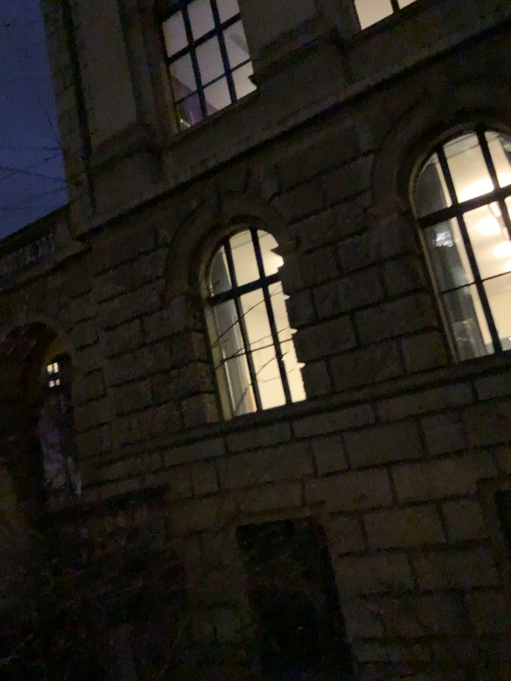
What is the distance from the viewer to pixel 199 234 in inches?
40.2

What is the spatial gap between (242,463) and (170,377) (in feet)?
1.76

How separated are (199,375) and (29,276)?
444 mm

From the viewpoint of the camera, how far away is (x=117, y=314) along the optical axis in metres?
1.35

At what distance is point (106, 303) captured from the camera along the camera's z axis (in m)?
1.34

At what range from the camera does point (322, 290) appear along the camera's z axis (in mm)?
1071

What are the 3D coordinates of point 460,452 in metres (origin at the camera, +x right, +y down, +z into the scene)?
(0.33, 0.19, 0.90)

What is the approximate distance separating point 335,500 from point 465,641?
0.74 m

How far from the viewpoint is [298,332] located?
3.76 feet

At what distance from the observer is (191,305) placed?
44.3 inches

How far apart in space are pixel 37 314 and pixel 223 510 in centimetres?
71

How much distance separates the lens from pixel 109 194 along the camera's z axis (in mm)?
1161

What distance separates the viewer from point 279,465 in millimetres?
1441

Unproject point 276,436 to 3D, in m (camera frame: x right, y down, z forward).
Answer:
(0.05, 0.23, 1.27)

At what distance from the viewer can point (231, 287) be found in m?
1.10

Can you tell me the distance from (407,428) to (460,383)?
22cm

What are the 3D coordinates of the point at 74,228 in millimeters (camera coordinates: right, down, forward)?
(-399, -232, 1264)
